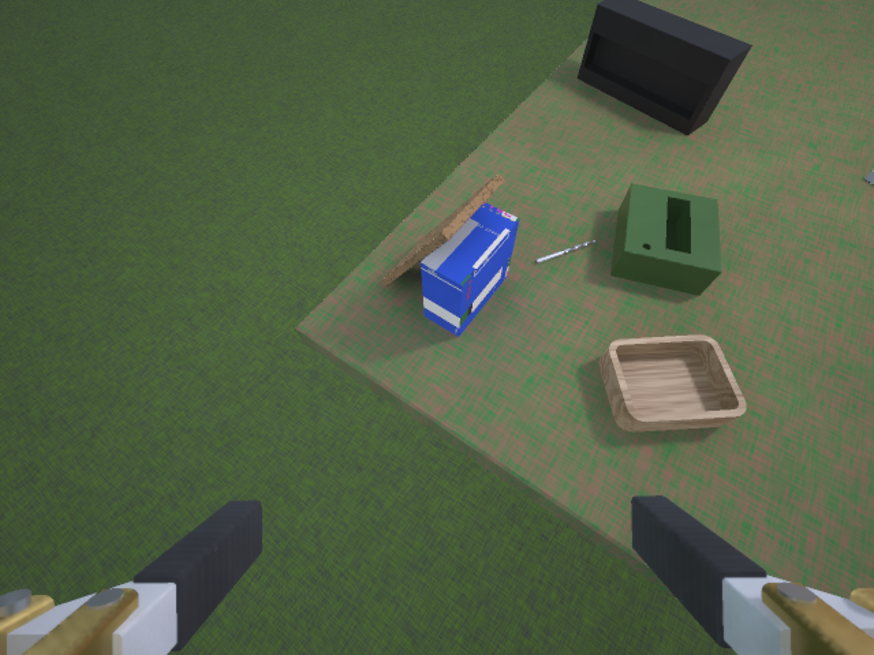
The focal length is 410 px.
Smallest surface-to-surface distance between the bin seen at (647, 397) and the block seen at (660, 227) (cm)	5.3
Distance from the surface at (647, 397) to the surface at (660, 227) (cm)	13.8
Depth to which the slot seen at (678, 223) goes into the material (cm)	2.6
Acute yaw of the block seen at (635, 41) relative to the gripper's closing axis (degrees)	50
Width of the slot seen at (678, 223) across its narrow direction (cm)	1.8
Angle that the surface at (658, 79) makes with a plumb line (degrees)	0
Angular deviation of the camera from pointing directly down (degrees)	31
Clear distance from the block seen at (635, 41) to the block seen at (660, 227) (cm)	13.2
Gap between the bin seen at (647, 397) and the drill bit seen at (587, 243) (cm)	9.2
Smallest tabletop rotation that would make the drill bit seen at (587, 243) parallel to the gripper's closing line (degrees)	22
